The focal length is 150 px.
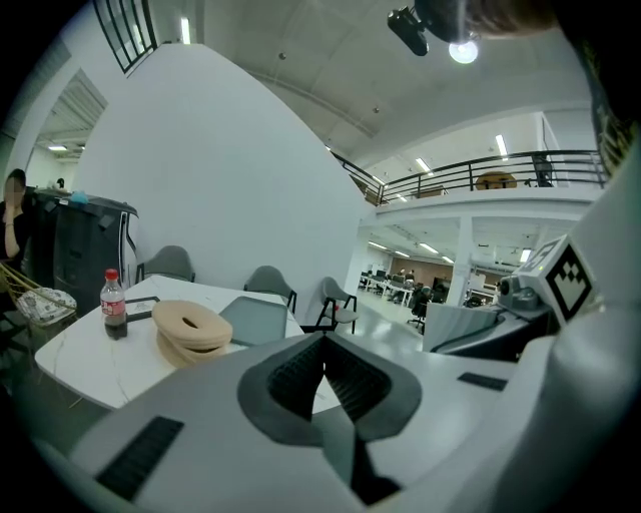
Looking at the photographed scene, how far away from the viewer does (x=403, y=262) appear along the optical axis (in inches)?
242.51

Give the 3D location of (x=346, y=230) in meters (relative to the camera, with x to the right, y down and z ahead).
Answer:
(0.324, -0.347, 1.914)

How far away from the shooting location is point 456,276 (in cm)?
203.8

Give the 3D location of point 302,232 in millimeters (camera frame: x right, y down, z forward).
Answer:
(-200, -278, 1665)

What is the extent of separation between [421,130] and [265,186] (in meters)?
4.525

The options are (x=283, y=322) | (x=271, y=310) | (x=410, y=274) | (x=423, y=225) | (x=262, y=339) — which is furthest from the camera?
(x=410, y=274)

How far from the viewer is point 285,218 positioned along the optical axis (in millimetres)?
1562

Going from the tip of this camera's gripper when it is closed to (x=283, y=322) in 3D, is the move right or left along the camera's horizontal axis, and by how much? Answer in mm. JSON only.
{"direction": "left", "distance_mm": 154}

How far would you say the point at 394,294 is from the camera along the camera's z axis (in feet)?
19.248

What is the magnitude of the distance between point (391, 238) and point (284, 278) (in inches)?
190.37

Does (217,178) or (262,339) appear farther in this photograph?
(217,178)

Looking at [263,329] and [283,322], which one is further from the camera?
[283,322]

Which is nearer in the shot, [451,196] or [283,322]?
[283,322]

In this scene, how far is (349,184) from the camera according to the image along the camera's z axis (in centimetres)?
185.5

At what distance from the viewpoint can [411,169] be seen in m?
5.191

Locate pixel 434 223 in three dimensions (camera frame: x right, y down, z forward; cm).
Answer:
(254.0, -76.2, 289.2)

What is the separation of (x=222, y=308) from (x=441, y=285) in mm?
7222

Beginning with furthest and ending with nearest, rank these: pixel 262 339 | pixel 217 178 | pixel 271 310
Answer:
pixel 217 178 > pixel 271 310 > pixel 262 339

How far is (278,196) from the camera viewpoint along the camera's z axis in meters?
1.498

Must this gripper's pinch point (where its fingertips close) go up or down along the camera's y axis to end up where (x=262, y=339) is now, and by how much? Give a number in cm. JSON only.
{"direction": "down", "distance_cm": 19.2}

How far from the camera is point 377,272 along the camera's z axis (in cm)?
604.0

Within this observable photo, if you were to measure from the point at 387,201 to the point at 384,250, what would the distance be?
2.420 m

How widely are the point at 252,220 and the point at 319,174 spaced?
0.943 meters

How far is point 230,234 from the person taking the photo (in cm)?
134.2

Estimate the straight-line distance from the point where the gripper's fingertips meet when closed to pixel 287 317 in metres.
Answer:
0.565

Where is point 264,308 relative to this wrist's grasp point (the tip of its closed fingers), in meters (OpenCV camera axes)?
(-0.257, 0.171, 0.523)

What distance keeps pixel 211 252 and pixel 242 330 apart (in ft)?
3.972
